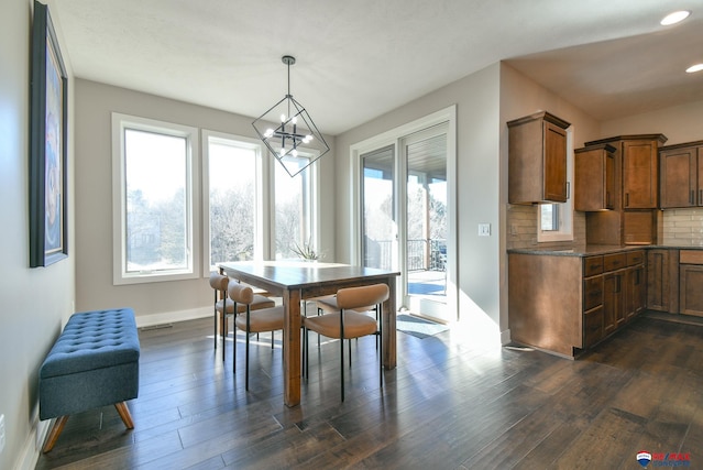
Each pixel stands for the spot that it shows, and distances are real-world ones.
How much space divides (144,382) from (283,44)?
9.95ft

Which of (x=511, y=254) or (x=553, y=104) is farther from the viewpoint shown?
(x=553, y=104)

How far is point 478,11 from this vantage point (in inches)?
97.1

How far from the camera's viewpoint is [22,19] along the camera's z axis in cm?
163

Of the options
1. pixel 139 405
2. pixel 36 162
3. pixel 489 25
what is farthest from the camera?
pixel 489 25

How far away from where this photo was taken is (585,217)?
183 inches

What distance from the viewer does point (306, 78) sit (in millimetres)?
3573

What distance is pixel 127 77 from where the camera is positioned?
351cm

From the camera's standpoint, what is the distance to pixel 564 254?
290cm

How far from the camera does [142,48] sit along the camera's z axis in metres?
2.96

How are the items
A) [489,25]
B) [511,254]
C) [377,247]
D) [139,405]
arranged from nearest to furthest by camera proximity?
1. [139,405]
2. [489,25]
3. [511,254]
4. [377,247]

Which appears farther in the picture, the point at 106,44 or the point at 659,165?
the point at 659,165

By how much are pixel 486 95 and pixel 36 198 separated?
3.69 metres

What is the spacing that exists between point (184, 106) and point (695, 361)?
19.9 feet

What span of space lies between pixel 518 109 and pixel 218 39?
3036 mm

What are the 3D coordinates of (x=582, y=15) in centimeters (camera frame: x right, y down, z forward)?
(181, -172, 250)

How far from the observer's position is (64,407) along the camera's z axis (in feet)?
5.36

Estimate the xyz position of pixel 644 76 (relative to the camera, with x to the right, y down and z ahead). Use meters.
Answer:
(3.24, -1.76, 3.54)

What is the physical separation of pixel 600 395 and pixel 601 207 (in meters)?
2.85

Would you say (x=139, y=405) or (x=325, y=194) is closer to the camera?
(x=139, y=405)

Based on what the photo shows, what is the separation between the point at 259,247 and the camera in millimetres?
4786

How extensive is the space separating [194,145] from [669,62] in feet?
17.9

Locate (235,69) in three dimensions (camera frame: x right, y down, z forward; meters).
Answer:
(-1.22, -1.74, 3.35)
